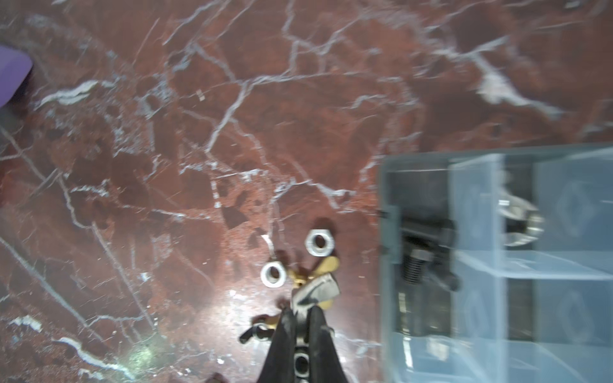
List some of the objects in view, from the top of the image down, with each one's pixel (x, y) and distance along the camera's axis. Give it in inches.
black bolt: [443, 234], 6.9 in
black bolt: [416, 257], 7.1 in
black bolt: [439, 273], 7.0 in
silver metal ring: [268, 280], 8.4 in

